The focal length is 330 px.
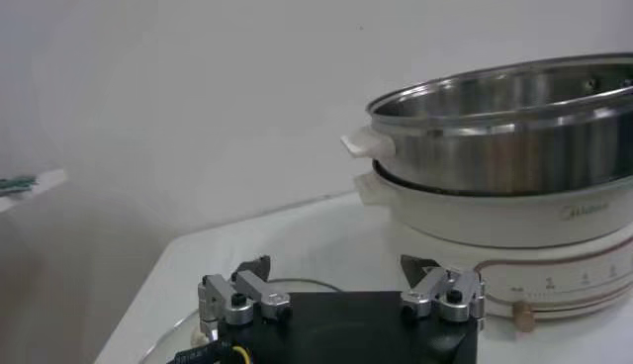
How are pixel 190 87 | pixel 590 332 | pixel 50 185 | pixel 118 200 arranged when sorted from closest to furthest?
1. pixel 590 332
2. pixel 50 185
3. pixel 190 87
4. pixel 118 200

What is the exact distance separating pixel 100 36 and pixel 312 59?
14.78 inches

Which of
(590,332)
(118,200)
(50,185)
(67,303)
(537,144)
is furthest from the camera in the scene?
(67,303)

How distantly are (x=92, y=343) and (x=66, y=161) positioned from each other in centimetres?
46.2

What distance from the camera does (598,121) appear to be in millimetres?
234

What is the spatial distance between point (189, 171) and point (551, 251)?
61.4cm

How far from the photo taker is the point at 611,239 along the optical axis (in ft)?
0.91

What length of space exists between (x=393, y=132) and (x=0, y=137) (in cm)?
72.4

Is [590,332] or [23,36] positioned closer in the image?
[590,332]

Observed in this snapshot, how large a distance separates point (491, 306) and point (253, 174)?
19.68 inches

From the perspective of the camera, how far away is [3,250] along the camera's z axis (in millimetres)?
675

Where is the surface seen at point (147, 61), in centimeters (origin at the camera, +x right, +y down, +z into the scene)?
(-31.3, -22.4, 58.8)

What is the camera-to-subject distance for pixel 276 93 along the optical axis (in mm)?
635

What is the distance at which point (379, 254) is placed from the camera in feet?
1.60

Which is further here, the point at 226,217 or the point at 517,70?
the point at 226,217

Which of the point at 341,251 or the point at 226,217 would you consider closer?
the point at 341,251

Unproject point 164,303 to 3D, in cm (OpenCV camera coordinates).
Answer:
(-23.4, 17.8, 48.7)

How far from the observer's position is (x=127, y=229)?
0.69 m

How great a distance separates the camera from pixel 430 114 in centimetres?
46.5

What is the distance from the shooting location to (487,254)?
0.30 meters

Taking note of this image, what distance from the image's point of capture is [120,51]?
0.58 m

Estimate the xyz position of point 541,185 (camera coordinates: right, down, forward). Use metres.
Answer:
(0.177, 0.000, 0.257)

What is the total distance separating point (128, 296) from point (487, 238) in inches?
30.79
